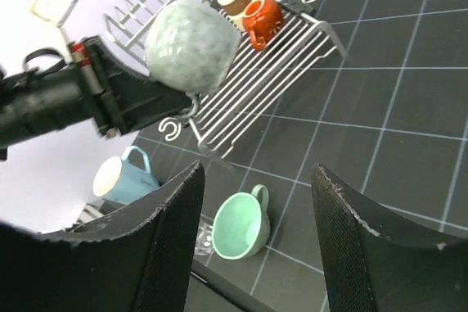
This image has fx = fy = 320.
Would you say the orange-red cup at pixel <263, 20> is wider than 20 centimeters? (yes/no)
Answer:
no
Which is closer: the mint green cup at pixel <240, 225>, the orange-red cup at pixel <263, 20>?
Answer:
The mint green cup, I think.
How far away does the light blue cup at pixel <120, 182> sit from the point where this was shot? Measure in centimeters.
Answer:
Close to 60.9 centimeters.
